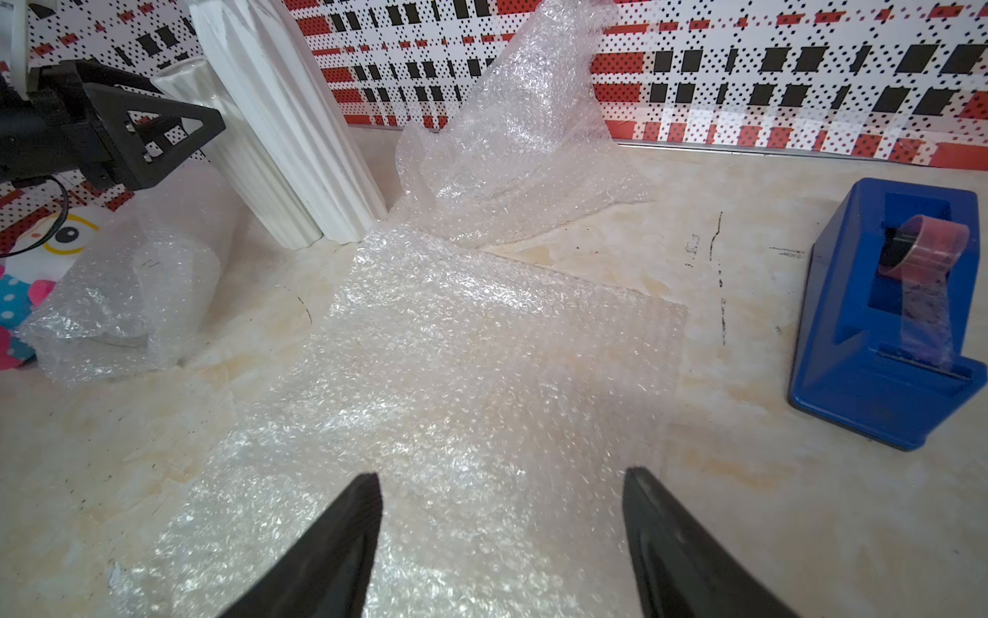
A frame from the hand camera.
Which side of the frame, left or right, holds the tall white ribbed vase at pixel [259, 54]?
Left

Which side of centre, left or right, is the only one the tall white ribbed vase is absent from?
Right

